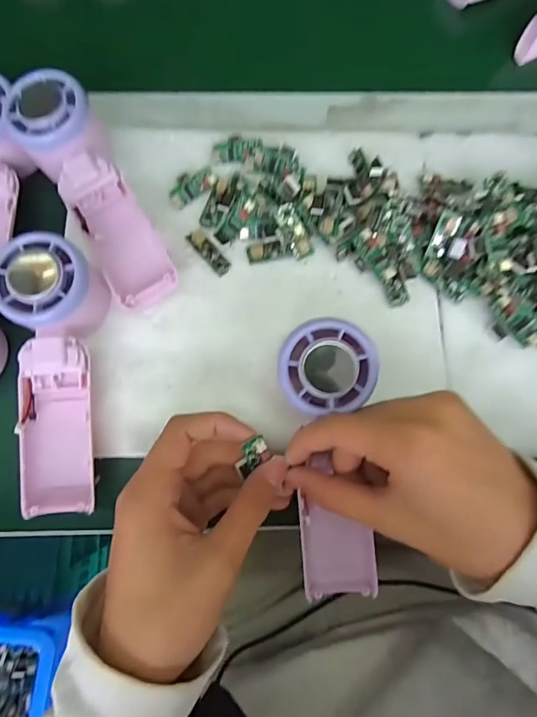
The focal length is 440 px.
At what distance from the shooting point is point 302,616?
39.6 centimetres

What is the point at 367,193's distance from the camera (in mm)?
328

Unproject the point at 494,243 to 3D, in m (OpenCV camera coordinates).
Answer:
(0.151, -0.079, 0.299)

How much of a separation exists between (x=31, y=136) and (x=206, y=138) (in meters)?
0.131

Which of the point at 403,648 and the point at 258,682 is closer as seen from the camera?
the point at 403,648

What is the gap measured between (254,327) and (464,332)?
149 mm

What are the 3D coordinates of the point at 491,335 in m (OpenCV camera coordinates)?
(0.154, -0.018, 0.313)

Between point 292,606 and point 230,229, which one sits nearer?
point 230,229

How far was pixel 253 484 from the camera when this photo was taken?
0.807ft

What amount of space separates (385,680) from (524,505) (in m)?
0.187

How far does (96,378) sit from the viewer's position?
0.293 metres

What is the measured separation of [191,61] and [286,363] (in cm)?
67.8

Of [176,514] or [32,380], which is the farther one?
[32,380]

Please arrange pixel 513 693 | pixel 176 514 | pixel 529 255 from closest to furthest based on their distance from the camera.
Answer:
1. pixel 176 514
2. pixel 513 693
3. pixel 529 255

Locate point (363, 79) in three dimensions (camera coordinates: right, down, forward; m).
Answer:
(0.172, -0.512, 0.784)

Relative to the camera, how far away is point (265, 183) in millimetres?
318

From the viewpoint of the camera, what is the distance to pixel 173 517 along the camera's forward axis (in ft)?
0.744

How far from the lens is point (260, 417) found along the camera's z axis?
0.962 feet

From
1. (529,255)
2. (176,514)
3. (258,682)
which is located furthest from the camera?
(258,682)

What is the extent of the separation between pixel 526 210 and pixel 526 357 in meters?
0.101

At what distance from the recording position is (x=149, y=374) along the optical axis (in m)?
0.296

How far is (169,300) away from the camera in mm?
307

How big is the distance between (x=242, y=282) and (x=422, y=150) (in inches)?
7.11
